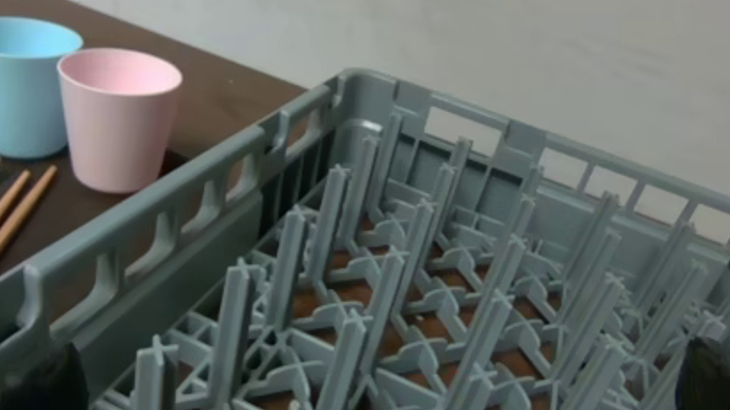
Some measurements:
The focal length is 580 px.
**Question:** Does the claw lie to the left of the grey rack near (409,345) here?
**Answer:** Yep.

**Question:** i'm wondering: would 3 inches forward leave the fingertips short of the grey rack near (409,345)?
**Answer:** Yep.

